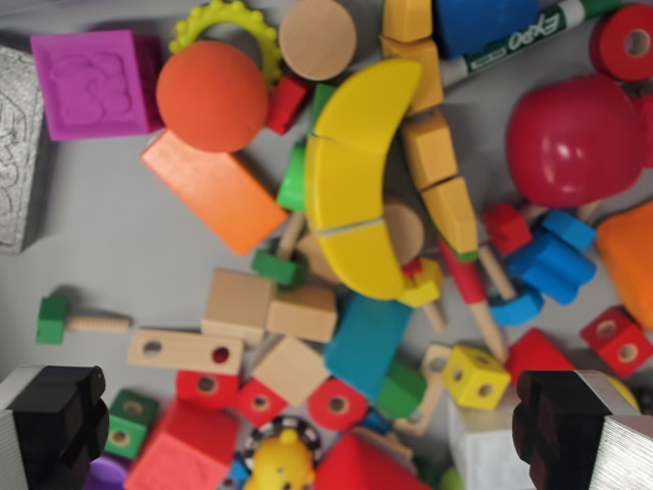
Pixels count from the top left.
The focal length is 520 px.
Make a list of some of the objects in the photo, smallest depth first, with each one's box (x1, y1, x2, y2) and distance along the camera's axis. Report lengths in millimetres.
orange ball: [157, 41, 268, 152]; 268 mm
purple square block: [31, 31, 163, 141]; 282 mm
red toy apple: [506, 75, 646, 207]; 284 mm
round wooden block: [280, 0, 357, 81]; 285 mm
orange rectangular block: [381, 36, 444, 114]; 296 mm
orange rectangular block: [401, 108, 458, 191]; 308 mm
green Expo marker: [441, 0, 622, 87]; 315 mm
round wooden block: [384, 199, 425, 265]; 322 mm
orange rectangular block: [142, 131, 287, 255]; 333 mm
teal rectangular block: [323, 294, 412, 400]; 354 mm
orange rectangular block: [124, 400, 238, 490]; 359 mm
wooden strip with holes: [128, 329, 244, 375]; 388 mm
yellow toy bear: [244, 429, 315, 490]; 389 mm
wooden strip with holes: [394, 344, 451, 436]; 415 mm

